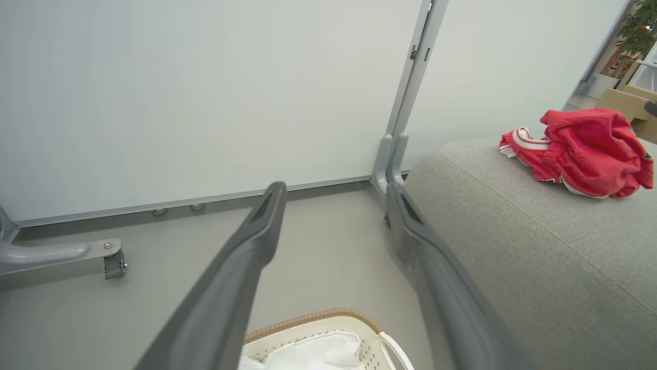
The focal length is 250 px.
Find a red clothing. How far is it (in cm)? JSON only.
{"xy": [589, 155], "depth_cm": 37.4}
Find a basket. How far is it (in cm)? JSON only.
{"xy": [339, 319], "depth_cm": 40.5}
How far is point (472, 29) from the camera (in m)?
0.711
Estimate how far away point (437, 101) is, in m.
0.820
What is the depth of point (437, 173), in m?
0.530
